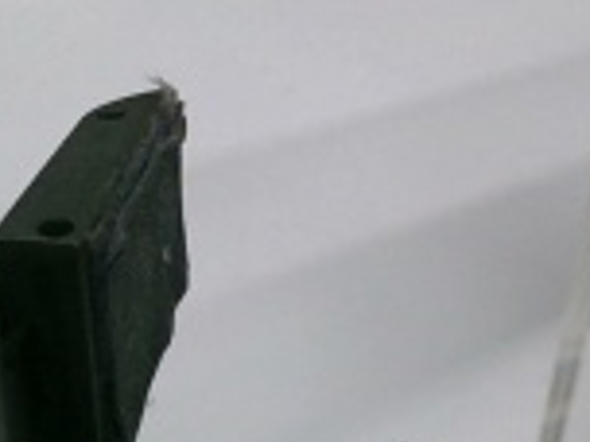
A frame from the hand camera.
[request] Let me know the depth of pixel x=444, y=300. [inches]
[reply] 13.1in
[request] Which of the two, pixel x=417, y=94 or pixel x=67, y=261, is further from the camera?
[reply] Pixel x=417, y=94
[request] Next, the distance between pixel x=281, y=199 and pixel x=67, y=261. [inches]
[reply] 11.2in
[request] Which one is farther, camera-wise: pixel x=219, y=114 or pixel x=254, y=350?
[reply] Pixel x=219, y=114
